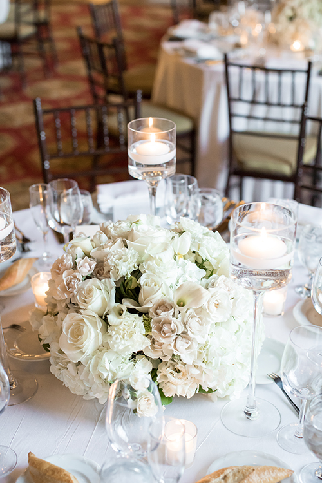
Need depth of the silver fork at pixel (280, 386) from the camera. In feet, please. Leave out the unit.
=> 4.6
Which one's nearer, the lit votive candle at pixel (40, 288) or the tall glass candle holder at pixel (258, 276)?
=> tall glass candle holder
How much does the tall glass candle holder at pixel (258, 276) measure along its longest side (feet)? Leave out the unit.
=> 1.2
